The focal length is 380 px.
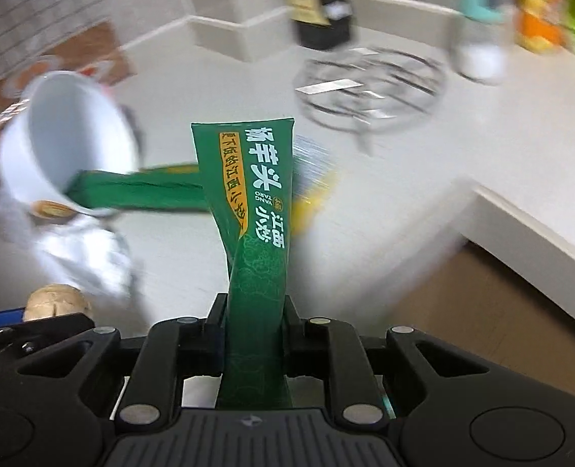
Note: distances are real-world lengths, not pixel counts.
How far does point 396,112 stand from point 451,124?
0.06 meters

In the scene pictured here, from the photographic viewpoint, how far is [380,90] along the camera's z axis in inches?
15.27

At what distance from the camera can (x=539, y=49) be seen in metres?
0.40

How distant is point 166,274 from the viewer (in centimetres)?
26.6

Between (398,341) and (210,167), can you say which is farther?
(210,167)

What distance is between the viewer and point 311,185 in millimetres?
294

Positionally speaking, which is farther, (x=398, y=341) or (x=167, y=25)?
(x=167, y=25)

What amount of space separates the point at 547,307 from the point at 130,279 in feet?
1.10

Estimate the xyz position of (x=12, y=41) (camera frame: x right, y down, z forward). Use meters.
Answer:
(-0.444, -0.312, 0.438)

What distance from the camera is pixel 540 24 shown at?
1.215ft

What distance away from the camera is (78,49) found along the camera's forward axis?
51.8 cm

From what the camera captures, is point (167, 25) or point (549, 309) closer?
point (549, 309)

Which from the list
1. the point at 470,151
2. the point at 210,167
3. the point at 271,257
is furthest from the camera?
the point at 470,151

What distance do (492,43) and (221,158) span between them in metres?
0.36

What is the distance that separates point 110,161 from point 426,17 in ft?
1.43

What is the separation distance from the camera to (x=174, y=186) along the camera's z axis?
290 millimetres

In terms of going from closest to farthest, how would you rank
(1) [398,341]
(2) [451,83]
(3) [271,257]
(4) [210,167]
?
(1) [398,341]
(3) [271,257]
(4) [210,167]
(2) [451,83]

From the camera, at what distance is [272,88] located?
43.8 cm

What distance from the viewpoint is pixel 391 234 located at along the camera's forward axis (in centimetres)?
25.4

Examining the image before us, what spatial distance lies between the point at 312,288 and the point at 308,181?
9.6cm

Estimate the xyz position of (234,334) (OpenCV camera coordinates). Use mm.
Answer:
(-14, 28, 99)

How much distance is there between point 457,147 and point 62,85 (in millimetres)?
364

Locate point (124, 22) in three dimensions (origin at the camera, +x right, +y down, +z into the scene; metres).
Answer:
(-0.276, -0.366, 0.538)
